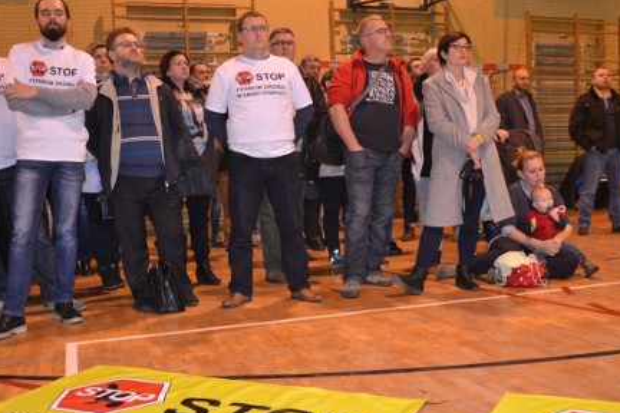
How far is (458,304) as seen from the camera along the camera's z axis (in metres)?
4.80

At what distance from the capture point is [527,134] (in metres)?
7.16

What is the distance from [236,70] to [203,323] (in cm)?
157

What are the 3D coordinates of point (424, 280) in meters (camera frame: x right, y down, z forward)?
(0.75, 0.49, 5.18)

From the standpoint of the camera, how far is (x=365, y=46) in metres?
5.22

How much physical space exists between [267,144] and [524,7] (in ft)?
27.8

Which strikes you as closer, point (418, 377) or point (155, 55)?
point (418, 377)

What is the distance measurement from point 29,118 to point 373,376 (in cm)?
247

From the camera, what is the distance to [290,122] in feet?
16.5

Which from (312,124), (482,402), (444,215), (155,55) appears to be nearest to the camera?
(482,402)

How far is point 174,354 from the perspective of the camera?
3804 mm

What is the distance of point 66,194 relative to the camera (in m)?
4.53

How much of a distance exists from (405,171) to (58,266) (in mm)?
4403

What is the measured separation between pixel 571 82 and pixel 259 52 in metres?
8.76

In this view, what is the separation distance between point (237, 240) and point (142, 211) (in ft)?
2.05

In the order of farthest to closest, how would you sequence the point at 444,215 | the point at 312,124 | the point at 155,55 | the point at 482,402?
1. the point at 155,55
2. the point at 312,124
3. the point at 444,215
4. the point at 482,402

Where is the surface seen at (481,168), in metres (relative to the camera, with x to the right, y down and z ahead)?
(1.10, -0.24, 5.06)

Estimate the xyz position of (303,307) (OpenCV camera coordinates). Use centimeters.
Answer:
(-4, 63, 491)

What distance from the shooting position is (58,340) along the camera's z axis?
427 centimetres

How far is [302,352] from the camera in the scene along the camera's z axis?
376cm

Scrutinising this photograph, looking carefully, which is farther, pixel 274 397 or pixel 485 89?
pixel 485 89

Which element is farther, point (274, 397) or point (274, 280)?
point (274, 280)

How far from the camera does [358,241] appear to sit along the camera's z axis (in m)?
5.26
